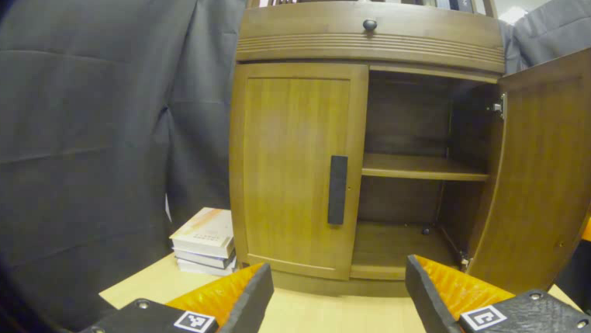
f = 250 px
quick check: pixel (x=486, y=98) or pixel (x=544, y=105) closer to cam? -> Pixel (x=544, y=105).
Give the depth of pixel (x=189, y=26) relative to the camera. Give it in m. -> About 1.032 meters.
Pixel (x=416, y=61): more than 0.8 meters from the lens or not? Answer yes or no. -> No.
Work out how far pixel (x=348, y=36) is from the camera's viewpoint. Give it in m. -> About 0.421 meters.
What distance is pixel (x=378, y=197) from the camera at? Give it in m. -> About 0.822 meters.
How far is pixel (x=216, y=253) from me, looking through this camera? Give it in m. -> About 0.628 meters.
